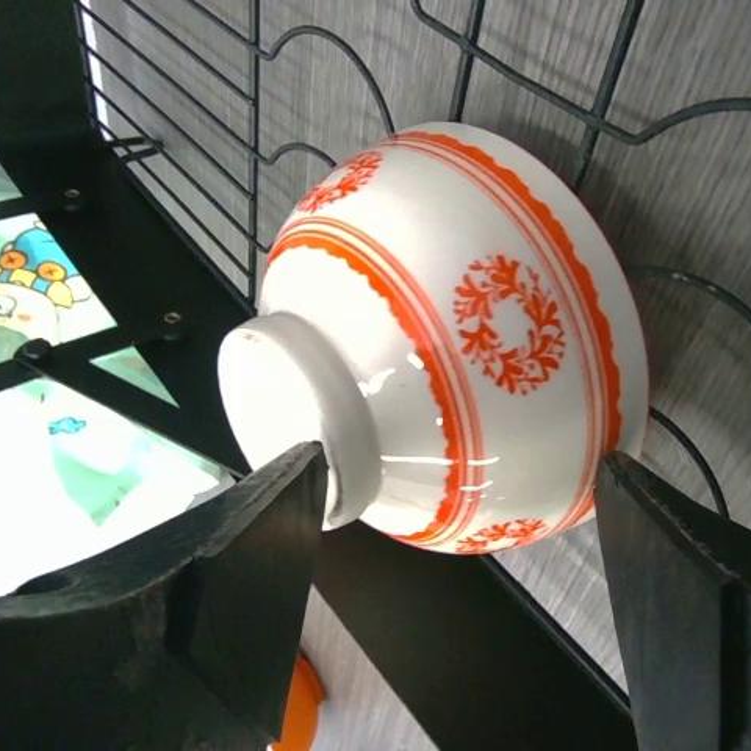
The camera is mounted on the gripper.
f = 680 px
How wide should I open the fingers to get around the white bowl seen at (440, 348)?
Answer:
Probably around 0.083 meters.
